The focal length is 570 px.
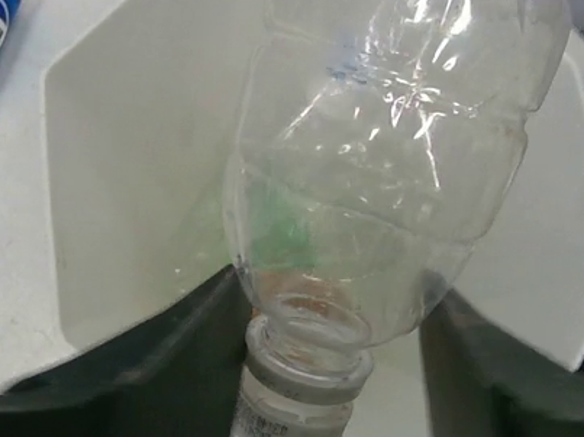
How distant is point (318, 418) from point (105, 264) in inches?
5.39

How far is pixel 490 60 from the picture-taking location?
0.119 meters

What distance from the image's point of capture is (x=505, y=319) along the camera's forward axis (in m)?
0.254

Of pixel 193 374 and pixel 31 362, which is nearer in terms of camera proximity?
pixel 193 374

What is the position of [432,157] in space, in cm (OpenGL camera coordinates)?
(3.0, 1.3, -12.0)

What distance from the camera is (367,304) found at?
12.5 centimetres

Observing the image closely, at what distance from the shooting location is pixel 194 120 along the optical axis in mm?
301

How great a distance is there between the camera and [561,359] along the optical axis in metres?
0.208

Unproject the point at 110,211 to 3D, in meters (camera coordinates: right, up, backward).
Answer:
(-0.075, 0.003, -0.246)

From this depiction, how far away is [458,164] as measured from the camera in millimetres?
121

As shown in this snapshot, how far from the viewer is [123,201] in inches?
10.36

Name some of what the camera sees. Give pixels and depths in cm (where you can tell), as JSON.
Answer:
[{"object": "bin", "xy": [109, 152], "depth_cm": 23.3}, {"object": "clear bottle", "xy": [399, 123]}]

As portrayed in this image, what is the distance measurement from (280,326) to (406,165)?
0.045 metres

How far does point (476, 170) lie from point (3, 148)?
0.433m

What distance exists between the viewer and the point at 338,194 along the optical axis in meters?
0.123

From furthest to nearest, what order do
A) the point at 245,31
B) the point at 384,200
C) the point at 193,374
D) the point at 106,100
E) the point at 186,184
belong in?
the point at 186,184 > the point at 245,31 > the point at 106,100 > the point at 384,200 > the point at 193,374

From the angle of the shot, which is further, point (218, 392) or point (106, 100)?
point (106, 100)

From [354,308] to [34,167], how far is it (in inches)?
15.97
